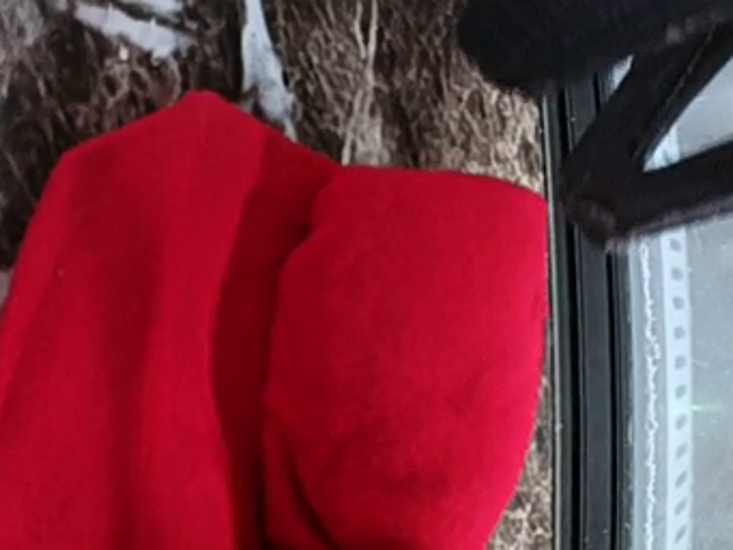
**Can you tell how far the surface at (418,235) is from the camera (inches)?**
about 3.4 in

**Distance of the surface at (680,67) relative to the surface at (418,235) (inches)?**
about 2.4 in

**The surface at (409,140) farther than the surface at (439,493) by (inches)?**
about 2.0 in

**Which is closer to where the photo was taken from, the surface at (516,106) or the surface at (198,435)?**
the surface at (198,435)

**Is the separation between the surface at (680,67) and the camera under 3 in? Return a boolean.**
false

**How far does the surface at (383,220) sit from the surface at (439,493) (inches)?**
about 1.3 in

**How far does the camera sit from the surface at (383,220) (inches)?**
about 3.4 in

